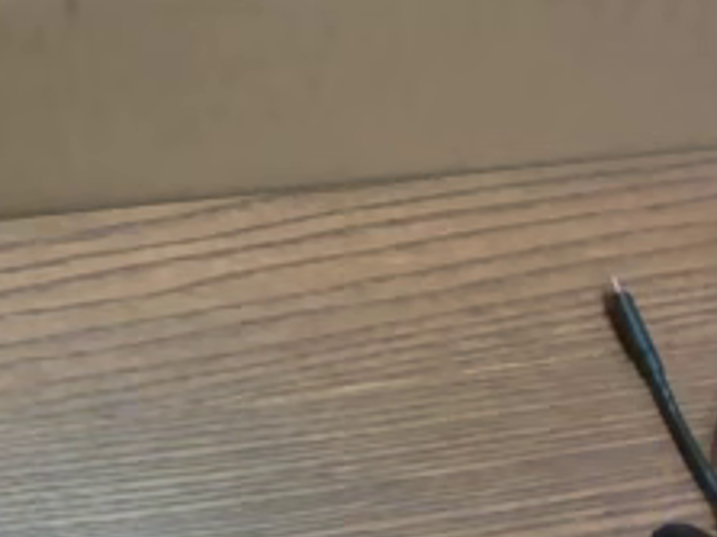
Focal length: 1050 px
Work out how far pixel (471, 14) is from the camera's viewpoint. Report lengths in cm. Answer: approx. 36.0 centimetres
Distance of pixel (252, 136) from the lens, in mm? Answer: approx. 371 millimetres
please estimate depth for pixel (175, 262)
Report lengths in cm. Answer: approx. 36.6 centimetres
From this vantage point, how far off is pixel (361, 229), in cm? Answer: approx. 39.4 centimetres
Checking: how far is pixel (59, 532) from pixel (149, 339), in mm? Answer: approx. 72 millimetres
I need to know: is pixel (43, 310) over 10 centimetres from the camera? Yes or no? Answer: yes
